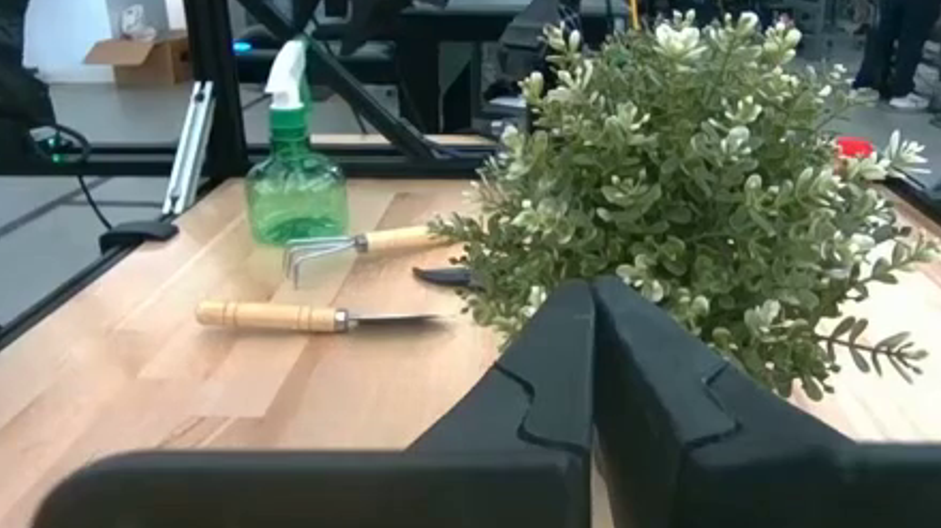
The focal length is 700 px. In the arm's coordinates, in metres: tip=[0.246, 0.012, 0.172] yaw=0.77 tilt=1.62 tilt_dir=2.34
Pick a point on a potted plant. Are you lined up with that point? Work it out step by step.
Potted plant: at (704, 195)
Going straight down, the gripper lands: below the picture
Error right in the picture ≈ 0.051 m
Error up in the picture ≈ 0.127 m
Picture right, in the arm's axes = (cos(yaw), sin(yaw)) = (cos(0.77), sin(0.77)) = (0.718, 0.696)
Picture up, in the arm's axes = (-sin(yaw), cos(yaw)) = (-0.696, 0.718)
Move = error right × picture right + error up × picture up = 0.051 × (0.718, 0.696) + 0.127 × (-0.696, 0.718) = (-0.052, 0.127) m
Target = tip + move = (0.246, 0.012) + (-0.052, 0.127) = (0.194, 0.139) m
Length of the move = √((-0.052)² + 0.127²) = 0.137 m
Lined up (within 0.02 m)? 0.137 ≥ 0.02, so no
